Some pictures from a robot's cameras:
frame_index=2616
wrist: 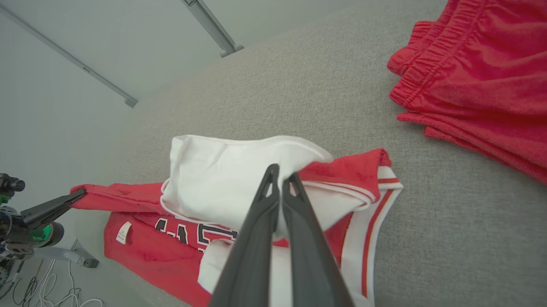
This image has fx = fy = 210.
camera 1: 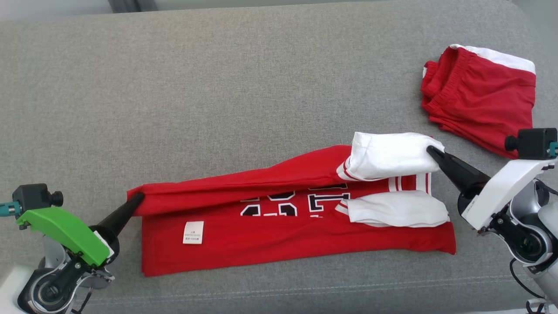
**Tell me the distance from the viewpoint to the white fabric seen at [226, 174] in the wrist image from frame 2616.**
The white fabric seen at [226, 174] in the wrist image from frame 2616 sits 0.130m from the camera.

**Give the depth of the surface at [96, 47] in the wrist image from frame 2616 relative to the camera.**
The surface at [96, 47] in the wrist image from frame 2616 appears at a camera distance of 1.012m.

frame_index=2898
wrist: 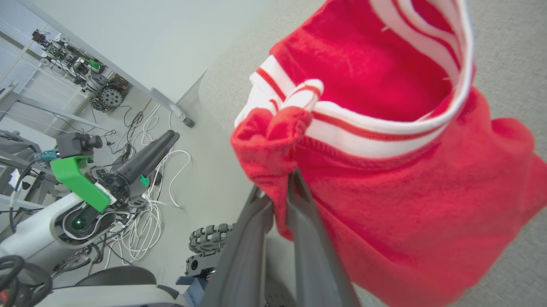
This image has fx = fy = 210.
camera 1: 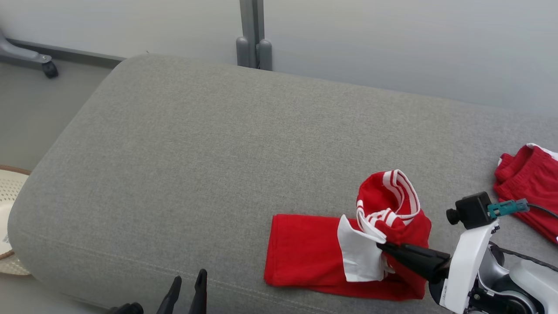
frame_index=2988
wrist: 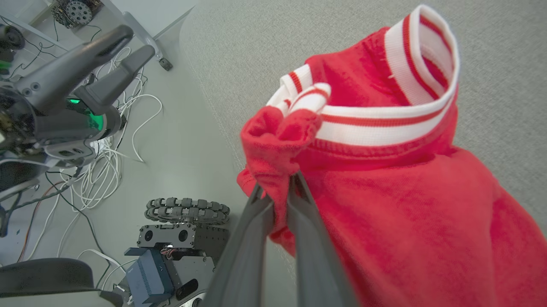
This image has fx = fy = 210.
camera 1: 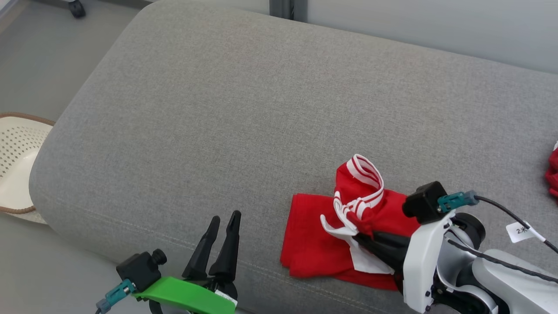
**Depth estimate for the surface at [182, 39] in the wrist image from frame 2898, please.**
The range from the camera to the surface at [182, 39] in the wrist image from frame 2898 is 1.028m.

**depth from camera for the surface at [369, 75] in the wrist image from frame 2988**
The distance from the camera to the surface at [369, 75] in the wrist image from frame 2988 comes out to 0.124m.

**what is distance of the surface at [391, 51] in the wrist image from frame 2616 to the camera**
Relative to the camera, the surface at [391, 51] in the wrist image from frame 2616 sits at a depth of 0.201m.

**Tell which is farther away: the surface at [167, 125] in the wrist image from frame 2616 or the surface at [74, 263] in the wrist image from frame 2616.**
Measured from the camera, the farther of the surface at [167, 125] in the wrist image from frame 2616 and the surface at [74, 263] in the wrist image from frame 2616 is the surface at [74, 263] in the wrist image from frame 2616.

